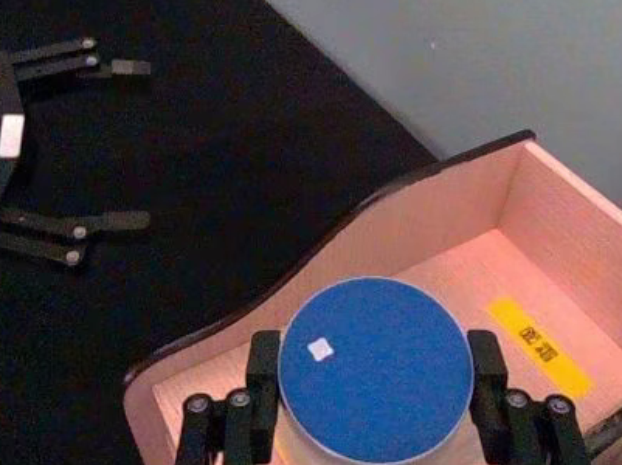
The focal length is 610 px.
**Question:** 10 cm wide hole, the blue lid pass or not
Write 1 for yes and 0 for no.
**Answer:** 1

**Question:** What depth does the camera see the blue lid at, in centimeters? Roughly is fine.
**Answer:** Around 15 cm

